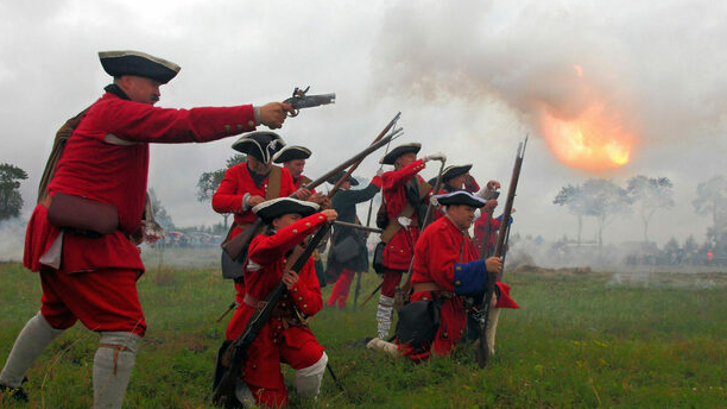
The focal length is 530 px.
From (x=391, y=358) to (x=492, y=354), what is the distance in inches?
42.7

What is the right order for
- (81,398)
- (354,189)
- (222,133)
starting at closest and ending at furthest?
(222,133), (81,398), (354,189)

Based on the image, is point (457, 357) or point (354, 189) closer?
point (457, 357)

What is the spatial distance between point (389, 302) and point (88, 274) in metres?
4.42

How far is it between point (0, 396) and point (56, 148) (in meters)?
1.80

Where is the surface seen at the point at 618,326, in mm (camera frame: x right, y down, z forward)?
(4190, 2002, 8644)

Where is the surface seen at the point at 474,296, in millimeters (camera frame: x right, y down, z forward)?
(1172, 971, 5547)

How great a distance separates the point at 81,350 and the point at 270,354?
2812 millimetres

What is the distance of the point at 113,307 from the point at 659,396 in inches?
173

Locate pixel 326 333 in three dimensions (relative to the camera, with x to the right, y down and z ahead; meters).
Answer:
(-0.52, 1.80, 7.34)

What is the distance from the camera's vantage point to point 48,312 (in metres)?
3.67

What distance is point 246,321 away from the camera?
14.9ft

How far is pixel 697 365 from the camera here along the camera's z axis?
561 cm

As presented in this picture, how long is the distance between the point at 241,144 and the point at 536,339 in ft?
14.8

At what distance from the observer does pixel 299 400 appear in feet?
14.1

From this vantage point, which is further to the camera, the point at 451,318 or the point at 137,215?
the point at 451,318

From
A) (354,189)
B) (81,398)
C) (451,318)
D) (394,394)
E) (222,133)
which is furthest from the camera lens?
(354,189)

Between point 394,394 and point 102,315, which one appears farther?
point 394,394

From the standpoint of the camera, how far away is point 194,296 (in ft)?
37.7

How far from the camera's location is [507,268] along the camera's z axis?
79.1ft

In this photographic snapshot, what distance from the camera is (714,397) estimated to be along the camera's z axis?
4.55 meters

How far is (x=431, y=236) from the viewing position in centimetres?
575

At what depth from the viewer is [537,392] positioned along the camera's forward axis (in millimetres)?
4488
